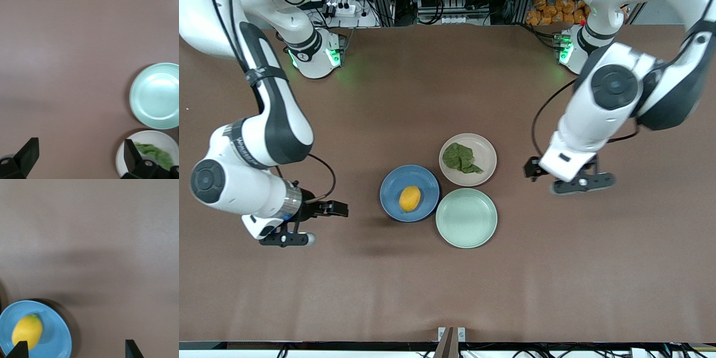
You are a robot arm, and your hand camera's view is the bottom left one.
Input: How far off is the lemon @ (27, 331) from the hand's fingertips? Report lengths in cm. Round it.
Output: About 24 cm.
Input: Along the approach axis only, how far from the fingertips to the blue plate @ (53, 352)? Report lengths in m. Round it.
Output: Something like 0.24 m.
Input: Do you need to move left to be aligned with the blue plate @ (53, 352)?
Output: yes
